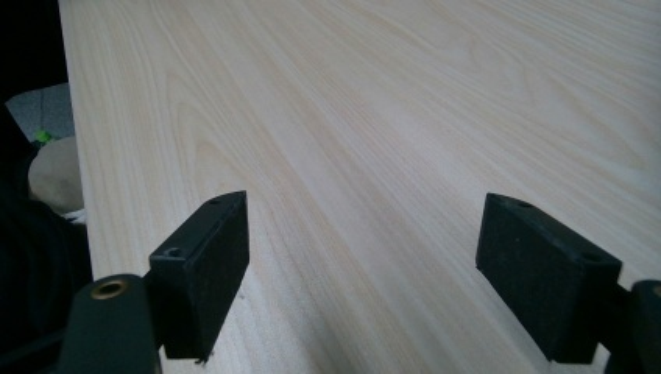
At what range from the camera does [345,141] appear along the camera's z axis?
7.21 inches

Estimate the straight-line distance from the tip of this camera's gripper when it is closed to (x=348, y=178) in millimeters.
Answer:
57

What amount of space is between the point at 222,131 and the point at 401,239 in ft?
0.400

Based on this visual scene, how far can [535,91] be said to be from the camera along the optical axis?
0.186 m

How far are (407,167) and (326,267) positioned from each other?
0.210ft

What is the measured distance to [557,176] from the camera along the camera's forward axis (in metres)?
0.154

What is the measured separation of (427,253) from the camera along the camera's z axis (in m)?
0.141

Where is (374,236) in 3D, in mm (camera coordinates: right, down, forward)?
(20, 22, 148)

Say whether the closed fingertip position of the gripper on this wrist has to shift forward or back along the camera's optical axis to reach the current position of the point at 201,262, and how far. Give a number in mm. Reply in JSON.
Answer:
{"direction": "back", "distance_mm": 44}

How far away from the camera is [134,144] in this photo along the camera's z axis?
204 mm

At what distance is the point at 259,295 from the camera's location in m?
0.140

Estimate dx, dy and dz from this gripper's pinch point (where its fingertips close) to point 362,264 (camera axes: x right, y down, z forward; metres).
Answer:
(0.005, 0.026, 0.029)

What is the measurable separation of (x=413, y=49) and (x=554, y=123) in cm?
9.8

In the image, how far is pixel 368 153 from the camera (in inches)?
6.92

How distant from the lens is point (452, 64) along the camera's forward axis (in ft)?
0.684

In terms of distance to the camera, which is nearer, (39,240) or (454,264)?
(454,264)

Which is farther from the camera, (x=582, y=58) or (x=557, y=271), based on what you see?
(x=582, y=58)

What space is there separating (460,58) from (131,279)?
21.3cm

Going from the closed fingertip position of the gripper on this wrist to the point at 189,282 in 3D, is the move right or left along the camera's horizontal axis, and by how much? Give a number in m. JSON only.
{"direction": "left", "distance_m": 0.036}

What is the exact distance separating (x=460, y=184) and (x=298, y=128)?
0.092 meters

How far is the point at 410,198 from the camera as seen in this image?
0.515ft

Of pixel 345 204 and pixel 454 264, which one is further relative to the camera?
pixel 345 204

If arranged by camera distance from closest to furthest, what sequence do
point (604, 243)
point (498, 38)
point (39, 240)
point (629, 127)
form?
point (604, 243) → point (629, 127) → point (498, 38) → point (39, 240)

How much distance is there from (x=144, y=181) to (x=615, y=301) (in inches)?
7.82

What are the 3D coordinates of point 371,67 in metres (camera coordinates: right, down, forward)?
(0.027, -0.076, 0.217)

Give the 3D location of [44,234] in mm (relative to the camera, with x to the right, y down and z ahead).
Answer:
(-207, 35, 243)

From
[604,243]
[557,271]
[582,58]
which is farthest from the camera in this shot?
[582,58]
